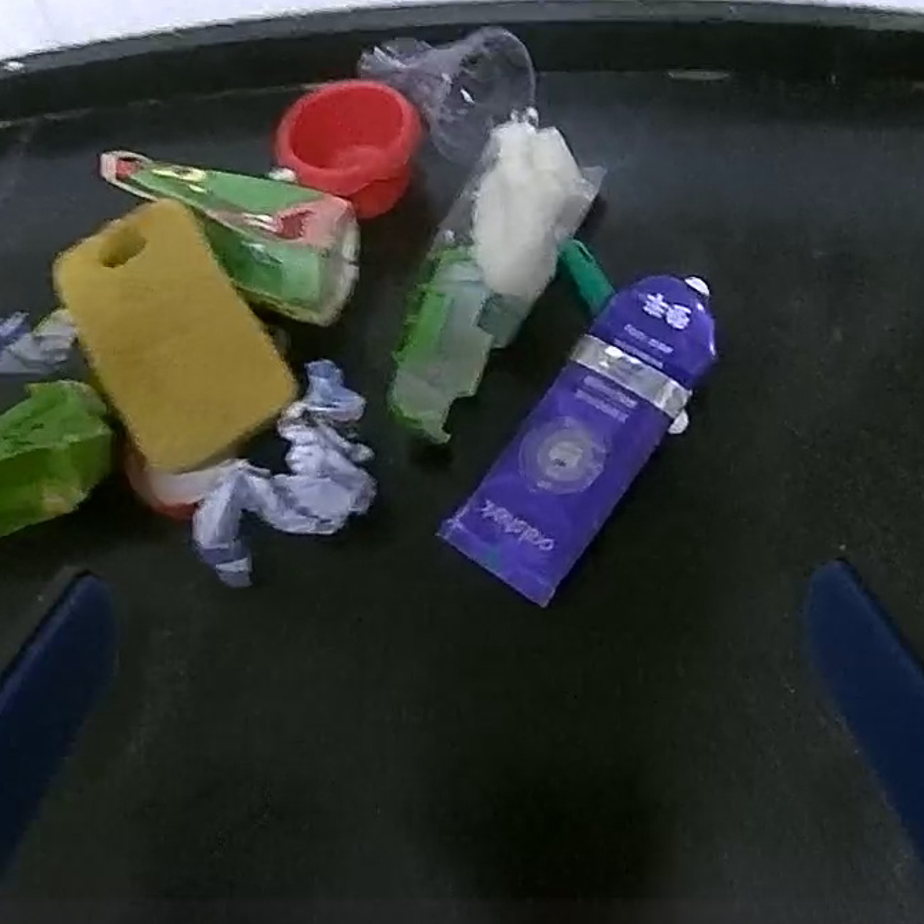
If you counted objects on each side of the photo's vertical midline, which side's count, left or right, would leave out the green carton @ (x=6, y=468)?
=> right
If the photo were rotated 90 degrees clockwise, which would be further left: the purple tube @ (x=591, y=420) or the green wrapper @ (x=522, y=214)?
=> the purple tube
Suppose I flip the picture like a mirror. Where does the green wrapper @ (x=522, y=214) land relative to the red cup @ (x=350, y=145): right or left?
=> left
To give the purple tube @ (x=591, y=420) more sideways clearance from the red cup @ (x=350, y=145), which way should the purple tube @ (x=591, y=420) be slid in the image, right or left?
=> right
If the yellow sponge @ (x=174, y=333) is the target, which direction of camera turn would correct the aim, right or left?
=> left
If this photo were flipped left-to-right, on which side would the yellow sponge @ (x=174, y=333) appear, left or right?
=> right
